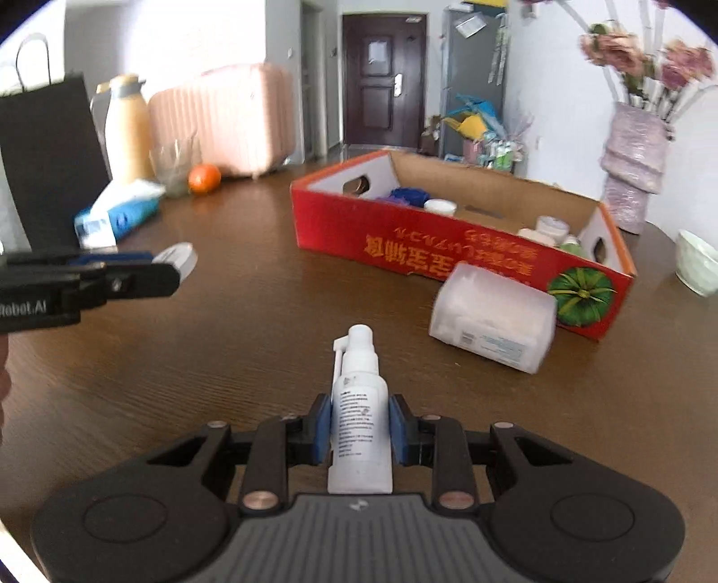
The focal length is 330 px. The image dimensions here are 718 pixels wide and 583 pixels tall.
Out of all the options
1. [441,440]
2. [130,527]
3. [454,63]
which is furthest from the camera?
[454,63]

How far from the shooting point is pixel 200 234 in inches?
15.96

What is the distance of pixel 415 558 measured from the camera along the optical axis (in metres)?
0.042

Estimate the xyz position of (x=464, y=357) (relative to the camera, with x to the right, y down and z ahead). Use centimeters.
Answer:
(7.5, 2.4, 23.4)

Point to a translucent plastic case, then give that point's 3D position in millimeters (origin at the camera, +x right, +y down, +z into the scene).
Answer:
(492, 314), at (89, -6, 214)

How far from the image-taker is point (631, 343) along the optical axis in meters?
0.242

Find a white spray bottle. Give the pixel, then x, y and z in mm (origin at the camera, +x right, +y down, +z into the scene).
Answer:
(359, 417), at (0, 35, 123)

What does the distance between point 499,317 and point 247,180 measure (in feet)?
1.883

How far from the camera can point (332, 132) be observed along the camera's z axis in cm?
403.3

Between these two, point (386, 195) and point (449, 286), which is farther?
point (386, 195)

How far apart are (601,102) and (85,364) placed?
1532 millimetres

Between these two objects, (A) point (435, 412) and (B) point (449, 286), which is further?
(B) point (449, 286)

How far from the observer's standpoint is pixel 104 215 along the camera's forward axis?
0.376 m

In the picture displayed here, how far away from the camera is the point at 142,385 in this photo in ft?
0.687

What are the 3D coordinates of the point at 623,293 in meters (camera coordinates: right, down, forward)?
(0.211, -0.025, 0.206)

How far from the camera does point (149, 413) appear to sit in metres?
0.191

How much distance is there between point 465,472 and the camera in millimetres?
66

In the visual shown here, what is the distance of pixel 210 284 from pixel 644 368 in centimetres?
42.4

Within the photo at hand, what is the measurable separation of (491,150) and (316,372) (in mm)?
2059
